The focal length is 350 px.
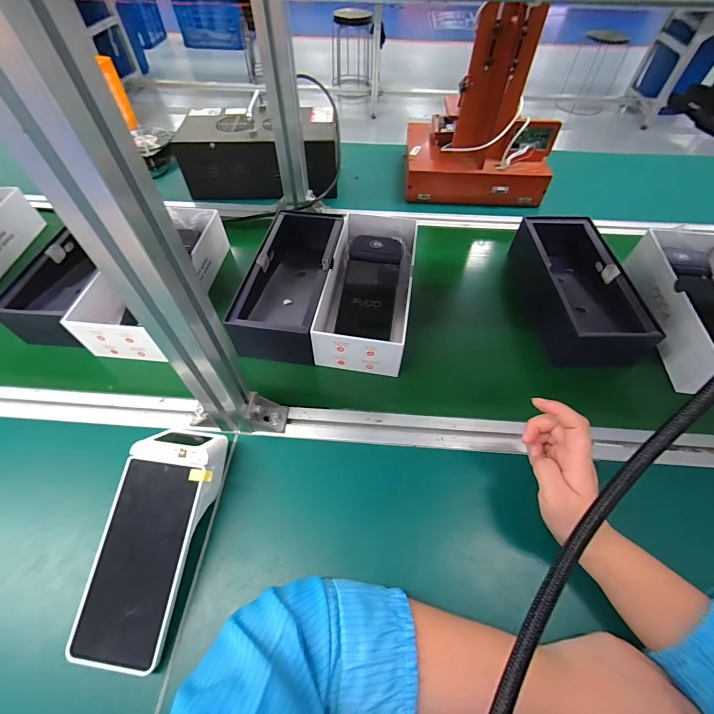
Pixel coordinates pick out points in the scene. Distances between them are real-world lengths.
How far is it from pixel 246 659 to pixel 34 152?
312 millimetres

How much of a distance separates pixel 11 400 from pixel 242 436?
0.312m

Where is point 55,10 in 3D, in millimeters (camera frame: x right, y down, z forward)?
(-127, -146, 149)

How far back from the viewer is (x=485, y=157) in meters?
0.668

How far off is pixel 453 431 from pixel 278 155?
1.721 feet

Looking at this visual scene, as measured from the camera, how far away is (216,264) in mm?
596

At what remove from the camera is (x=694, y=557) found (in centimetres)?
41.4

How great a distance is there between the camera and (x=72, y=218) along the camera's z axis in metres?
0.201

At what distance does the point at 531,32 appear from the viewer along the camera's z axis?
1.800 feet

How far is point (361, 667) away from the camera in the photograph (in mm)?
256

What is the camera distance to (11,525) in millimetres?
378

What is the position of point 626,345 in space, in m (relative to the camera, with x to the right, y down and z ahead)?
(0.340, -0.015, 0.448)

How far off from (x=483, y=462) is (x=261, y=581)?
0.882 feet

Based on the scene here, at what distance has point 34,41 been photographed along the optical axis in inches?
5.59

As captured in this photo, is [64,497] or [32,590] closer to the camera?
[32,590]

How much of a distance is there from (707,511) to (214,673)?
1.722 ft

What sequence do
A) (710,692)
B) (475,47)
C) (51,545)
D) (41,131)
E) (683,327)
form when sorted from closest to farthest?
(41,131), (710,692), (51,545), (683,327), (475,47)

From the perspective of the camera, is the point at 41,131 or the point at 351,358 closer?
the point at 41,131

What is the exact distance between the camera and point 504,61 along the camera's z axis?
0.560 meters

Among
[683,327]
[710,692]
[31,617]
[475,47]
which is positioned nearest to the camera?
[710,692]

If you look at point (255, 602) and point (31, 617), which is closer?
point (255, 602)

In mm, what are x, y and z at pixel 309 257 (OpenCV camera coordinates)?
(-83, -173, 618)

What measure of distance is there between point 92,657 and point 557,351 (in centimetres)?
59.1
